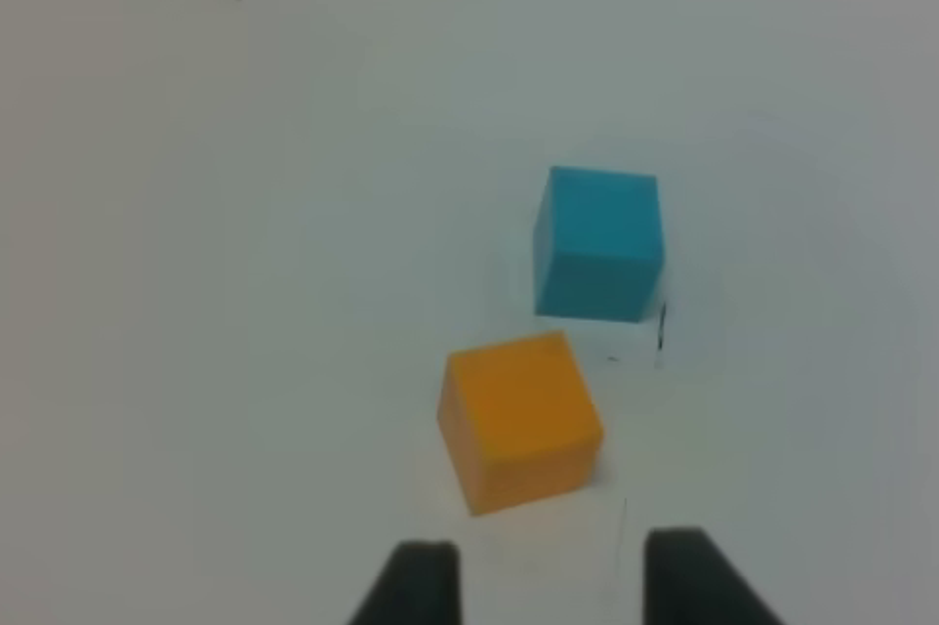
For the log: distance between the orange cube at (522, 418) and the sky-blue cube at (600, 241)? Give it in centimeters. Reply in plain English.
About 8 cm, straight-line.
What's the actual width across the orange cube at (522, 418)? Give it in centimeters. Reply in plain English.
Roughly 5 cm.
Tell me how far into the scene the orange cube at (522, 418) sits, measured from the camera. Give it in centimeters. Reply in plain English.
Looks like 37 cm.
